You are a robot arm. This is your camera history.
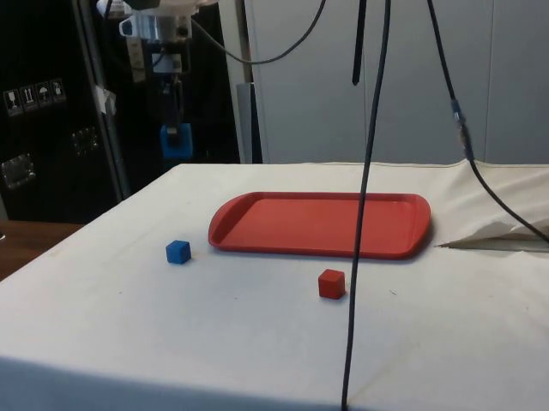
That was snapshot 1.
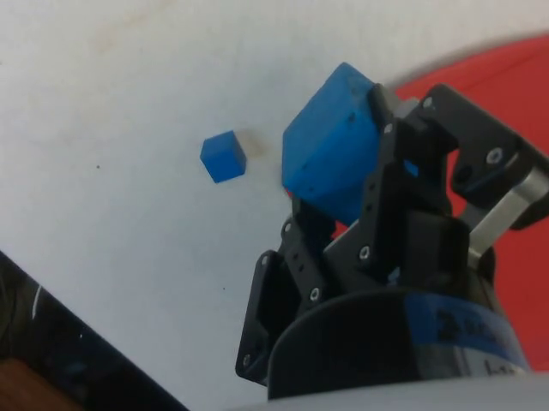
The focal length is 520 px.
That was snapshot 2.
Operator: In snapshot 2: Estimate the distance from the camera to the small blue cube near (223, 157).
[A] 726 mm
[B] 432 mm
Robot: [B] 432 mm
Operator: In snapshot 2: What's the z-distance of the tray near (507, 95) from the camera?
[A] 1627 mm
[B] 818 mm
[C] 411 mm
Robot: [C] 411 mm
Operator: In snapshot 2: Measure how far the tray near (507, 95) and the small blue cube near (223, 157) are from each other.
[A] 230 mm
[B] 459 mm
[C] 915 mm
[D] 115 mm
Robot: [A] 230 mm
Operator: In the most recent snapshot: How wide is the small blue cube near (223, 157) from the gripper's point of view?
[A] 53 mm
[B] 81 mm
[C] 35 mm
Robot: [C] 35 mm
